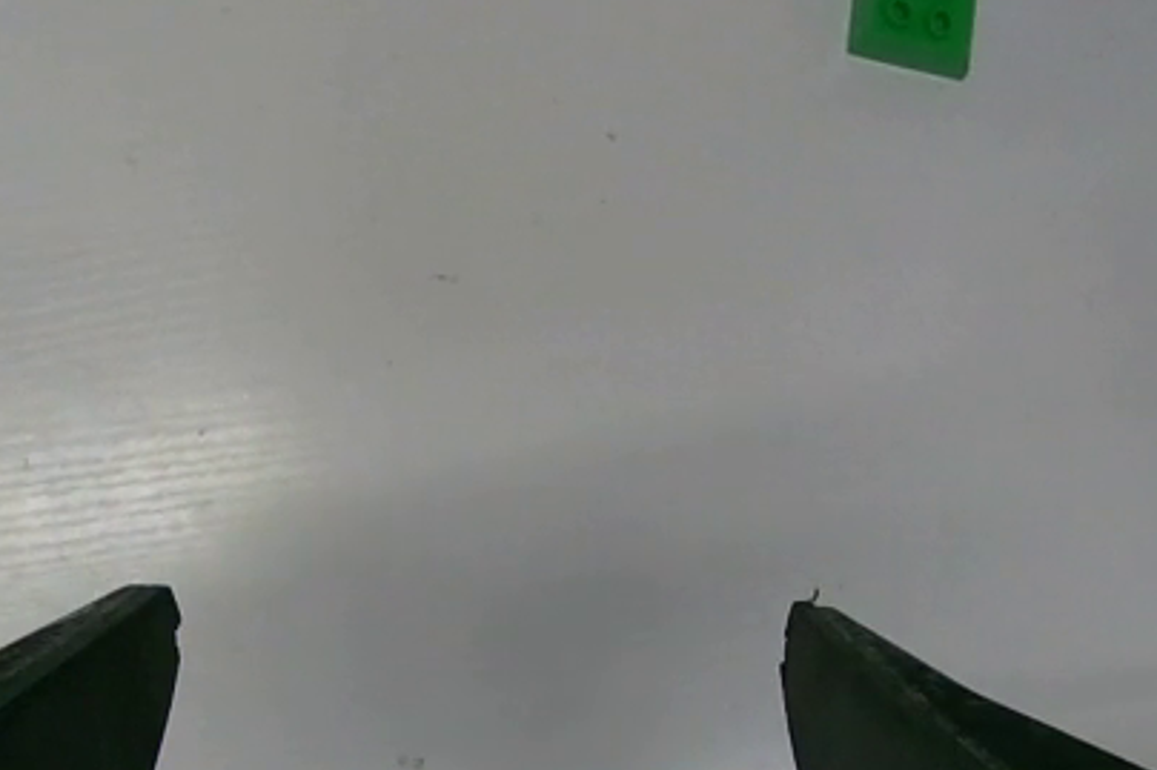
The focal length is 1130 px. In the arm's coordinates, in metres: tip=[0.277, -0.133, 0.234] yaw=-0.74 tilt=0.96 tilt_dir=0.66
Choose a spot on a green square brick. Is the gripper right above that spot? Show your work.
Green square brick: pixel (912, 15)
Going straight down, the gripper lands at: (346, 589)
Offset right in the picture ≈ 0.192 m
Offset up in the picture ≈ 0.201 m
Picture right, in the arm's axes = (cos(yaw), sin(yaw)) = (cos(-0.74), sin(-0.74)) = (0.738, -0.674)
Picture up, in the arm's axes = (-sin(yaw), cos(yaw)) = (0.674, 0.738)
Move = offset right × picture right + offset up × picture up = 0.192 × (0.738, -0.674) + 0.201 × (0.674, 0.738) = (0.277, 0.019) m
Goal = tip + move = (0.277, -0.133) + (0.277, 0.019) = (0.554, -0.114) m
Distance to move = √(0.277² + 0.019²) = 0.278 m
Lined up (within 0.02 m)? 0.278 ≥ 0.02, so no
